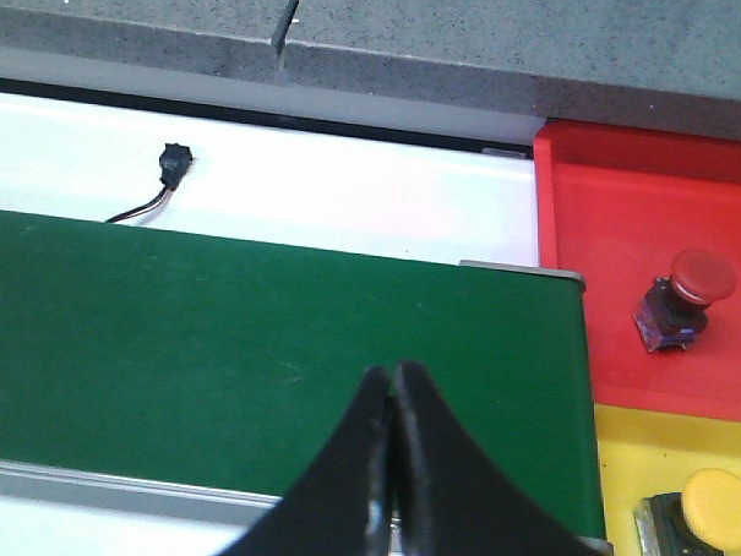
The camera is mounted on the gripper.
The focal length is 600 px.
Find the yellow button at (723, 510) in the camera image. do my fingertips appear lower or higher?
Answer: higher
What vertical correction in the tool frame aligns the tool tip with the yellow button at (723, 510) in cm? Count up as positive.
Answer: -14.6
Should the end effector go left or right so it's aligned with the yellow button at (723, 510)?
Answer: right
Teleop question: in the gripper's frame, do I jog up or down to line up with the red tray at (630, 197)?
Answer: down
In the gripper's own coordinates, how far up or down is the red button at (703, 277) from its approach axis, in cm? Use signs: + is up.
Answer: -7.5
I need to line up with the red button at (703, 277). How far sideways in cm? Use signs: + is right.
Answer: +18.7
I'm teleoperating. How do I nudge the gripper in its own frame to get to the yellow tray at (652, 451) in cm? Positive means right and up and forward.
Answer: (+16.1, -18.2, +21.5)
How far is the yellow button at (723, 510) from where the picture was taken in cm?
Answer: 28.7
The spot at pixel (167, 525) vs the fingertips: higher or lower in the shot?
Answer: lower
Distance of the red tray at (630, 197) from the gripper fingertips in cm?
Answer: 44.9
